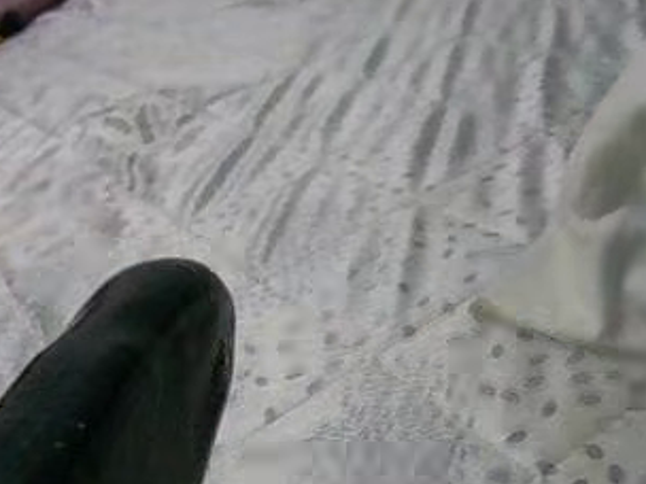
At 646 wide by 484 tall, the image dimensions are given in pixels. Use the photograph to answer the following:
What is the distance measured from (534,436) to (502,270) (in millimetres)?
111

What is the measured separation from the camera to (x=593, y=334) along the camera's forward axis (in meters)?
0.324

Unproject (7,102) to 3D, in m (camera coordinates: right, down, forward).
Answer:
(-0.305, -0.135, 0.908)

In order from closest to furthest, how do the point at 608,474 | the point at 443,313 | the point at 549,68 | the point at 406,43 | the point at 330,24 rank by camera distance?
the point at 608,474 → the point at 443,313 → the point at 549,68 → the point at 406,43 → the point at 330,24

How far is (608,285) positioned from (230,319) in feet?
0.795

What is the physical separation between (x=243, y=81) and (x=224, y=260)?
12.09 inches

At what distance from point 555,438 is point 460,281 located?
0.117 metres

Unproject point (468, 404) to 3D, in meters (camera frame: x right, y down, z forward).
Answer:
(0.056, 0.063, 0.326)

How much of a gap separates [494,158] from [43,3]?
3.113ft

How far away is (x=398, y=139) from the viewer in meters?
0.564

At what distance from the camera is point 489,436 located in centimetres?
30.7

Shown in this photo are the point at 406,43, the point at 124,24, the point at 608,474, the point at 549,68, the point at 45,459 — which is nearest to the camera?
the point at 45,459

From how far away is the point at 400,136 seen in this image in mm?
566

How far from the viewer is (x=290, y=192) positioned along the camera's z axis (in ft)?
1.765

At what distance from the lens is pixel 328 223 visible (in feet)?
1.598

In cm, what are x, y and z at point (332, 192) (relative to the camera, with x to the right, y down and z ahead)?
(0.7, -2.9, 52.1)

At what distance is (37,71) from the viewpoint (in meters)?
0.990

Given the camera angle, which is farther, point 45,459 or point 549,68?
point 549,68

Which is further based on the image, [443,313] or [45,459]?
[443,313]

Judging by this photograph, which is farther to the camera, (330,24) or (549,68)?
(330,24)

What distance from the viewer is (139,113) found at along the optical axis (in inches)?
29.80

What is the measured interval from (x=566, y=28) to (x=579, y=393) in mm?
426

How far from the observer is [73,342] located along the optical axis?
82 millimetres
